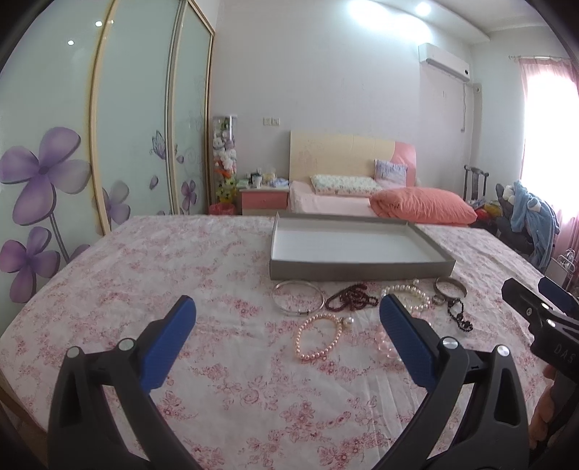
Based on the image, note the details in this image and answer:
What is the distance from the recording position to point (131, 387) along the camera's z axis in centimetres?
4.1

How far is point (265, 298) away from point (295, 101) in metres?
2.292

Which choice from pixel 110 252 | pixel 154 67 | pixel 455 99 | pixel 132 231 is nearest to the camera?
pixel 110 252

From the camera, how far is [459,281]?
0.990ft

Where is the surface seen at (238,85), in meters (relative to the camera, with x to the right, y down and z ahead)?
(-0.527, -1.580, 1.911)

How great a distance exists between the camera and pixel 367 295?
0.942 feet

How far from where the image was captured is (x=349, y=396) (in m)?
0.157

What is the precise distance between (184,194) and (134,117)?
0.868m

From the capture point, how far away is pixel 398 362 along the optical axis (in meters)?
0.187

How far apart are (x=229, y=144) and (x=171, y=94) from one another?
0.867 metres

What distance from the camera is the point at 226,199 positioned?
218.8 cm

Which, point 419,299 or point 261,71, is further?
point 261,71

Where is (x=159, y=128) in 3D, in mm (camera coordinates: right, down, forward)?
(-866, -724, 1182)

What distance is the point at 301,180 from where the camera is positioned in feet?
7.537

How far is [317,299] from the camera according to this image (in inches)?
11.26

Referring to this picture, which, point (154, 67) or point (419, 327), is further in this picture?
point (154, 67)

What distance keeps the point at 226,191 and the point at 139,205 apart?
1123mm

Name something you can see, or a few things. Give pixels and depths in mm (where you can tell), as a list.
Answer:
- white pearl bracelet (409, 295)
- silver bangle (299, 298)
- empty grey tray (362, 269): 312 mm
- pink pearl bracelet (318, 338)
- silver cuff (451, 284): 309 mm
